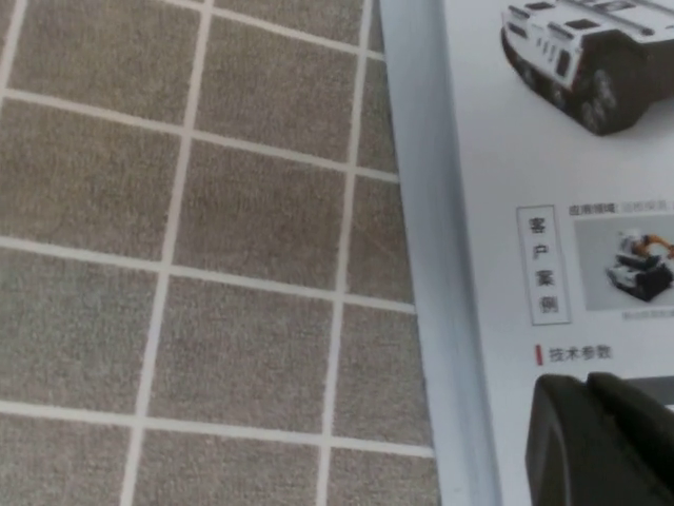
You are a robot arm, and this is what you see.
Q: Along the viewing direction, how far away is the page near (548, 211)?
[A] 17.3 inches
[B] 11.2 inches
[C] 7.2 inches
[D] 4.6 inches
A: [C] 7.2 inches
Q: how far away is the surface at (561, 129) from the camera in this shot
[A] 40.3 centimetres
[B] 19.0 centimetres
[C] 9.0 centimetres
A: [B] 19.0 centimetres
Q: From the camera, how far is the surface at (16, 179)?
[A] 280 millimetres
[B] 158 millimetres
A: [B] 158 millimetres
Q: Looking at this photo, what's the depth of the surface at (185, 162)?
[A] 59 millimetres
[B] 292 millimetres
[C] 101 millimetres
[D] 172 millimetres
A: [D] 172 millimetres
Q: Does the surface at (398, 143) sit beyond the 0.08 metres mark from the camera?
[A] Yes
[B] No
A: [A] Yes
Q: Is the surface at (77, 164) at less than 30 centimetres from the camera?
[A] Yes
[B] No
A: [A] Yes
